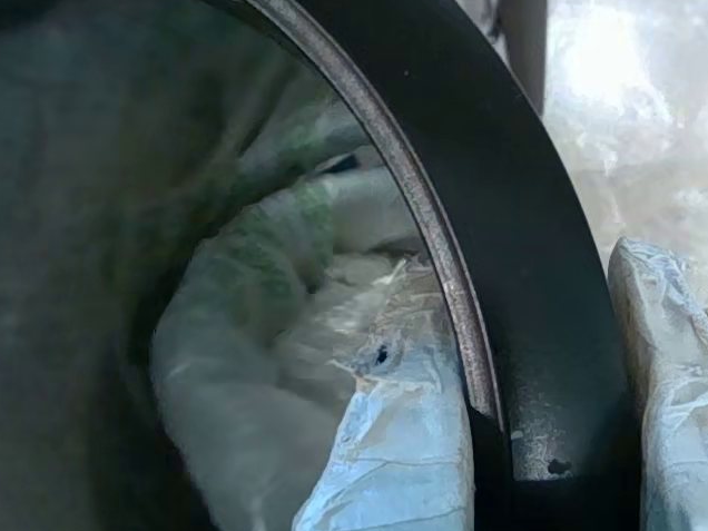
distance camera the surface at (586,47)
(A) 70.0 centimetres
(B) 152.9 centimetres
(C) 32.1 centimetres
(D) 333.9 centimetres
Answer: (A) 70.0 centimetres
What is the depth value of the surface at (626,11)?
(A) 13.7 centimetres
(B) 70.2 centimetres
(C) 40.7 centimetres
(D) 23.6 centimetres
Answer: (B) 70.2 centimetres
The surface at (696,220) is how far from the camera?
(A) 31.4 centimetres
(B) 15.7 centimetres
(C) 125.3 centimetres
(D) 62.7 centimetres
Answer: (D) 62.7 centimetres
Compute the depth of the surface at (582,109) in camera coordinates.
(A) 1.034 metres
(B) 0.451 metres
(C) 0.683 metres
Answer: (C) 0.683 metres
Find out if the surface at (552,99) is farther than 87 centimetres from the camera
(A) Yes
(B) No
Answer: (B) No
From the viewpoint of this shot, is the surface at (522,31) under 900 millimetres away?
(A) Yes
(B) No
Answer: (A) Yes
